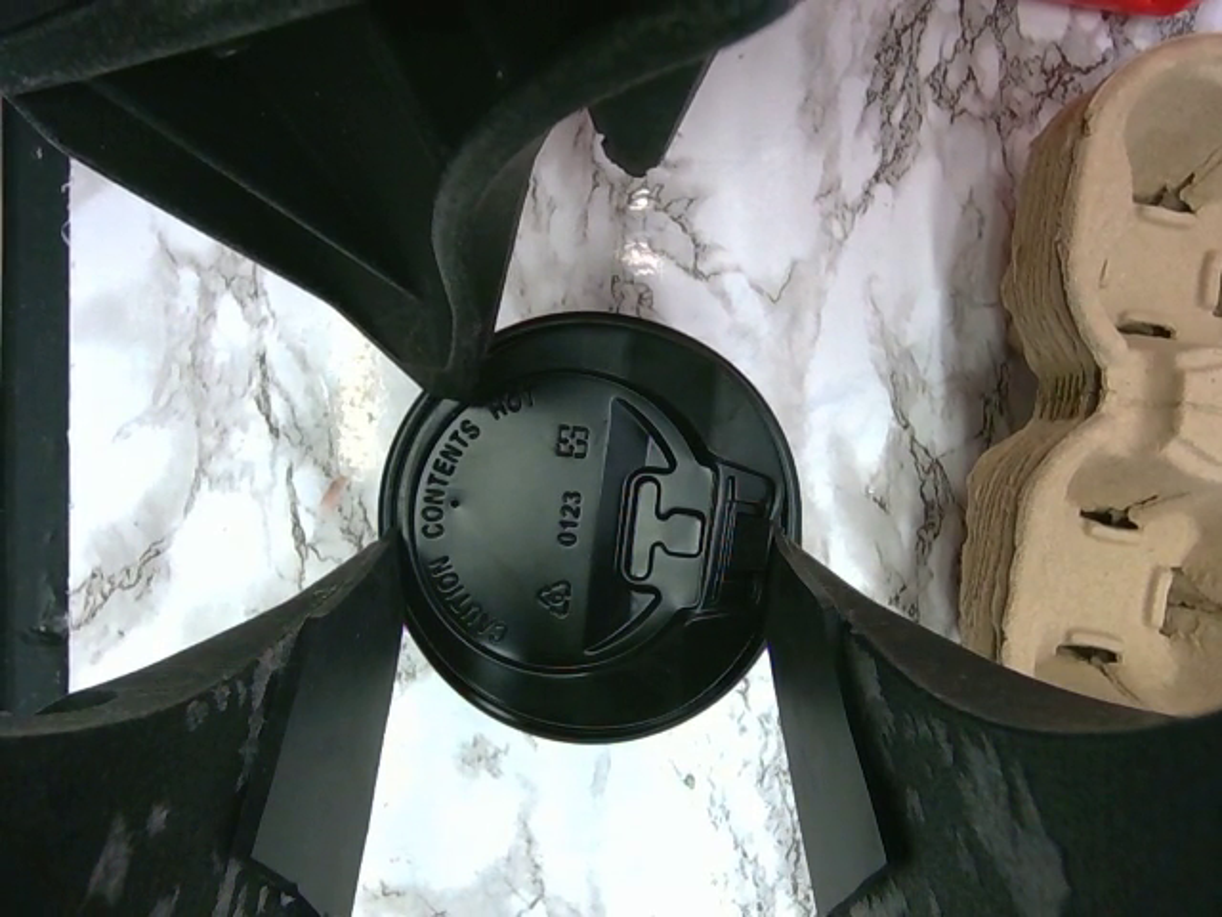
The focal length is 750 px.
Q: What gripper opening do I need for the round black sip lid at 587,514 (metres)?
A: 0.078 m
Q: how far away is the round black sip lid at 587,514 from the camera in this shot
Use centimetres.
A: 14.8 cm
